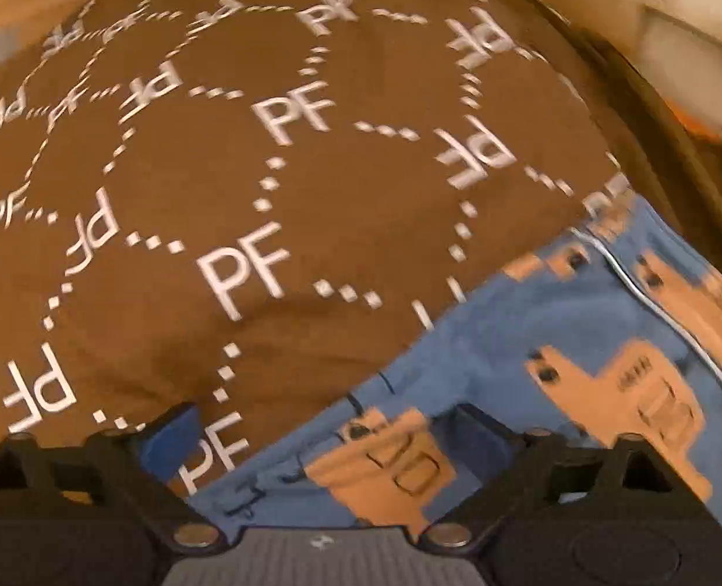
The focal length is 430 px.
The segment joining point 555,169 and the brown cloth near 260,163 has a length of 4.9 in.
In this image, the depth of the brown cloth near 260,163 is roughly 6.5 in.
Measured from the camera, point 146,287 is 5.8 in away.
The depth at point 33,174 is 6.8 in.
The range offset of point 351,49 beyond point 208,547 is 5.3 in.
The photo places point 299,70 at a depth of 7.2 in.
The camera is separated from point 555,169 by 6.7 in.
